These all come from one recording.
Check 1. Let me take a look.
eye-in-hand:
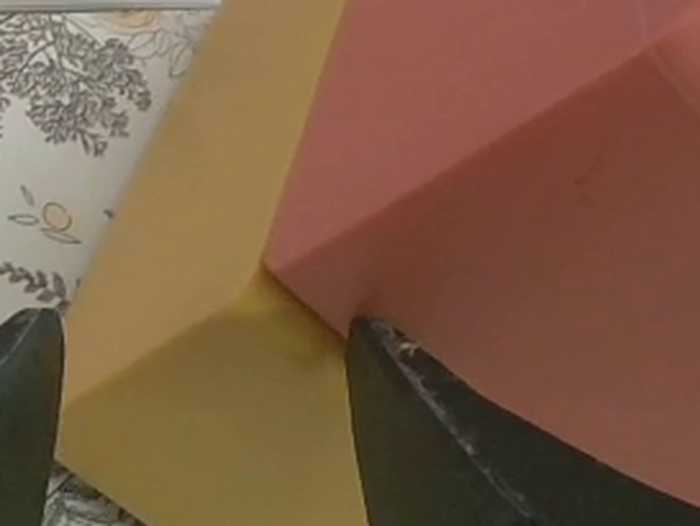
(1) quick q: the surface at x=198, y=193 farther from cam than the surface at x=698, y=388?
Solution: yep
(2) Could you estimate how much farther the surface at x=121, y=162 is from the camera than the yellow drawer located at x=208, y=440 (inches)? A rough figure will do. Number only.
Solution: 3
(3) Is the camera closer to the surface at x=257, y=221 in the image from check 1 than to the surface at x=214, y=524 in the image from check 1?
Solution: yep
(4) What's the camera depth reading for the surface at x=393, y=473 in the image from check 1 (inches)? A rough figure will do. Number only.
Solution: 5
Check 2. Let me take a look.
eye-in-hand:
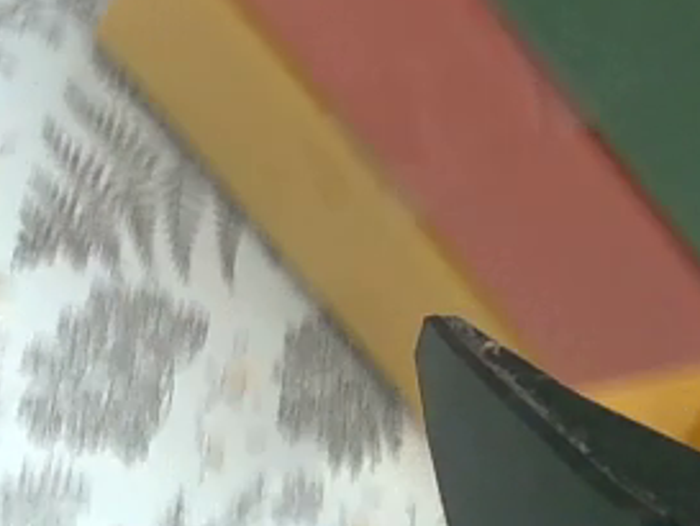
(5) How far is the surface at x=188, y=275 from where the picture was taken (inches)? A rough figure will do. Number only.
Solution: 14
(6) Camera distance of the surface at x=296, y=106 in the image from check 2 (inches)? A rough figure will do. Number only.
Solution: 13
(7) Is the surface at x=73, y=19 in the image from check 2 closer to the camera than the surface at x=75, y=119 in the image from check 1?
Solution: nope
